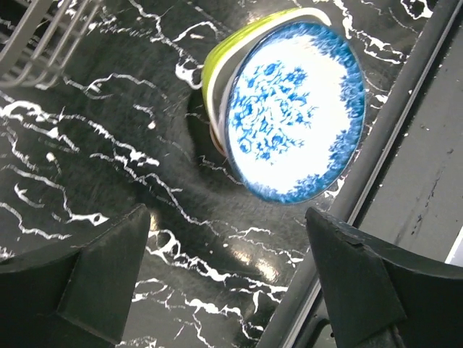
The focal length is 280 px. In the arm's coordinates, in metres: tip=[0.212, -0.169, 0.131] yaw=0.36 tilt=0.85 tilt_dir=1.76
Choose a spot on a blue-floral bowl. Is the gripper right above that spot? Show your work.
Blue-floral bowl: at (293, 119)
Where the gripper would land: (206, 192)
Error right in the image ≈ 0.059 m
Error up in the image ≈ 0.060 m
Image right, in the arm's axes = (cos(yaw), sin(yaw)) = (cos(0.36), sin(0.36)) = (0.936, 0.352)
Image up, in the arm's axes = (-sin(yaw), cos(yaw)) = (-0.352, 0.936)
Move = error right × image right + error up × image up = 0.059 × (0.936, 0.352) + 0.060 × (-0.352, 0.936) = (0.034, 0.077) m
New position = tip + move = (0.212, -0.169) + (0.034, 0.077) = (0.246, -0.092) m
Length of the move = √(0.034² + 0.077²) = 0.084 m
Lined up (within 0.02 m)? 0.084 ≥ 0.02, so no
